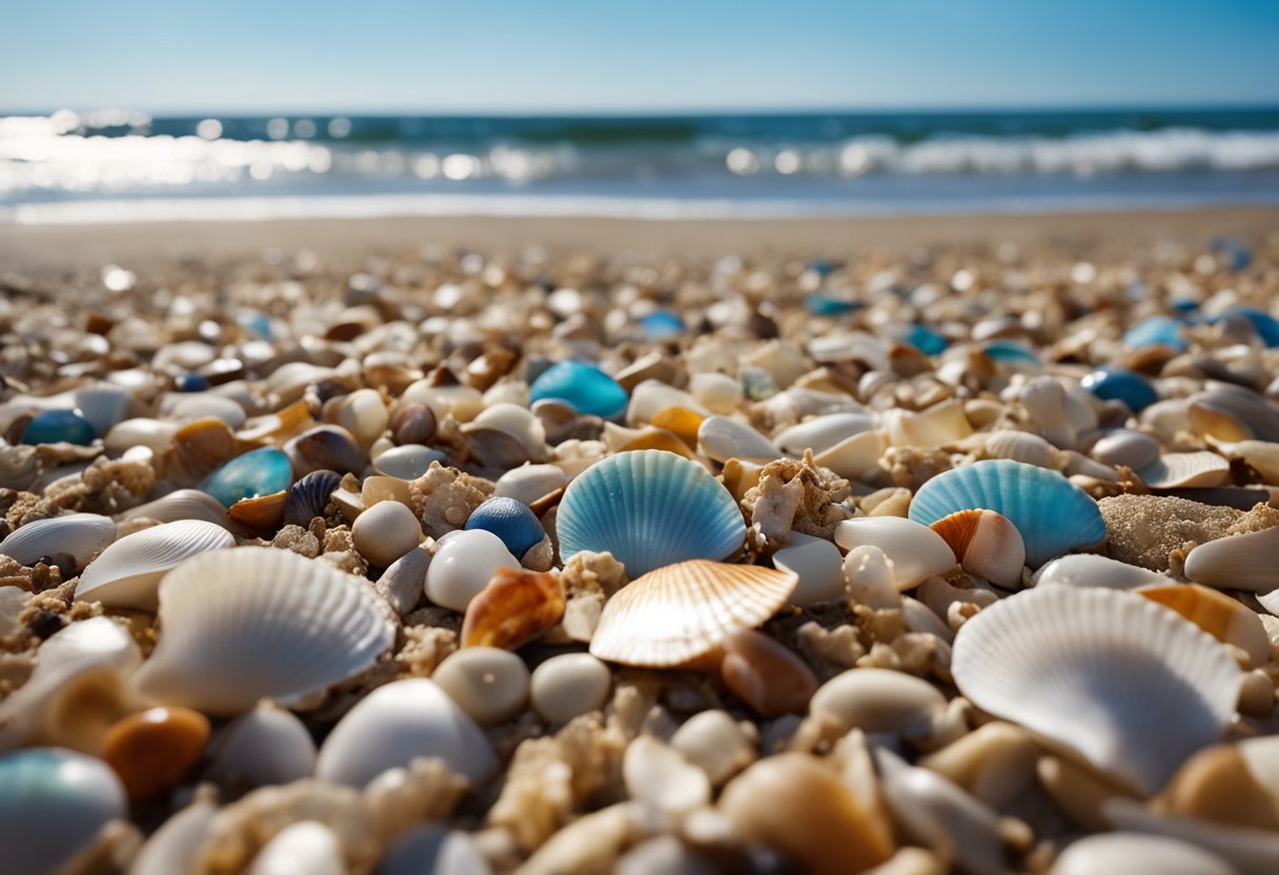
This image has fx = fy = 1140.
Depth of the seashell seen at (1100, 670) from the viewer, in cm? 20.6 cm
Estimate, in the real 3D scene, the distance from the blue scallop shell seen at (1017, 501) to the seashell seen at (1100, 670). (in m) 0.077 m
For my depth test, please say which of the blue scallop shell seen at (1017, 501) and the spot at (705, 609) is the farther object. the blue scallop shell seen at (1017, 501)
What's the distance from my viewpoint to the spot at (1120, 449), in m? 0.328 m
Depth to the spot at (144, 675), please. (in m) 0.215 m
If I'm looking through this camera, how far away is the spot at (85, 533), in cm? 28.0 cm
